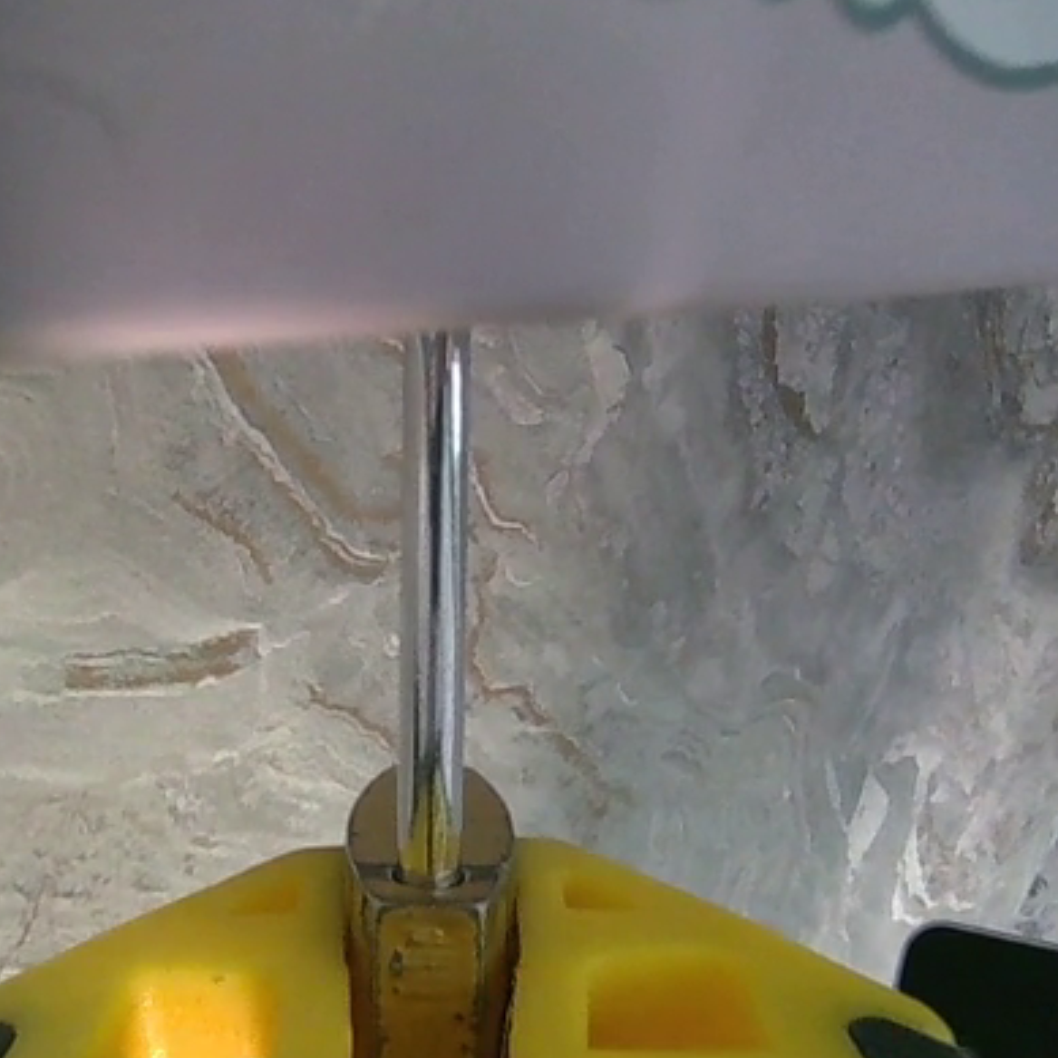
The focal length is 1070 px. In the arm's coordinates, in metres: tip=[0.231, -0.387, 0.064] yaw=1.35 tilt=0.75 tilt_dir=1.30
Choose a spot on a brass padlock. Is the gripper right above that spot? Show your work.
Brass padlock: pixel (433, 1010)
Spot straight below the gripper: (141, 672)
Offset right in the image ≈ -0.012 m, ignoring height (the point only appears right of the landing spot because of the viewpoint)
Offset up in the image ≈ 0.011 m, ignoring height (the point only appears below the landing spot because of the viewpoint)
Image right, in the arm's axes = (cos(yaw), sin(yaw)) = (cos(1.35), sin(1.35)) = (0.219, 0.976)
Image up, in the arm's axes = (-sin(yaw), cos(yaw)) = (-0.976, 0.219)
Move = offset right × image right + offset up × image up = -0.012 × (0.219, 0.976) + 0.011 × (-0.976, 0.219) = (-0.013, -0.009) m
Target = tip + move = (0.231, -0.387) + (-0.013, -0.009) = (0.218, -0.396) m
Distance to move = √((-0.013)² + (-0.009)²) = 0.016 m
Lined up (within 0.02 m)? 0.016 < 0.02, so yes
